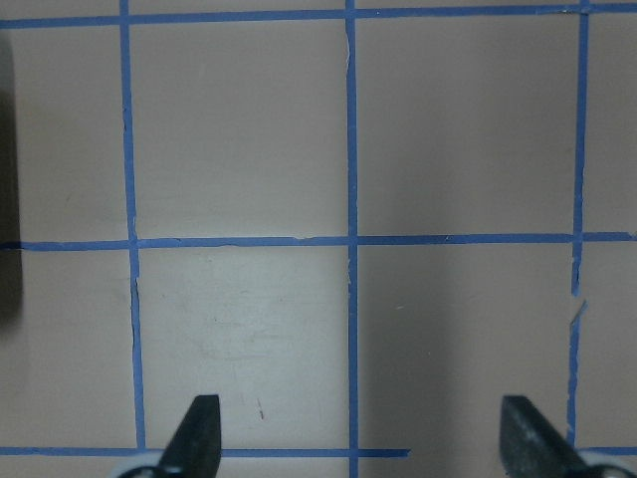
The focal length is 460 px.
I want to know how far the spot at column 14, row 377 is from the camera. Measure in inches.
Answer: 20.6 inches
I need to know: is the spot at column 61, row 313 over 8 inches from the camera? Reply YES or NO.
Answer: YES
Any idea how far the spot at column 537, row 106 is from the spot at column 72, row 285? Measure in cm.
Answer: 54.2 centimetres
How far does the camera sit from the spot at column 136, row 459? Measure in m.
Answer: 0.526 metres
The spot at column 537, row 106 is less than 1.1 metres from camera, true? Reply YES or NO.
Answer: YES
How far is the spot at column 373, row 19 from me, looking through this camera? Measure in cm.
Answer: 48.5 centimetres
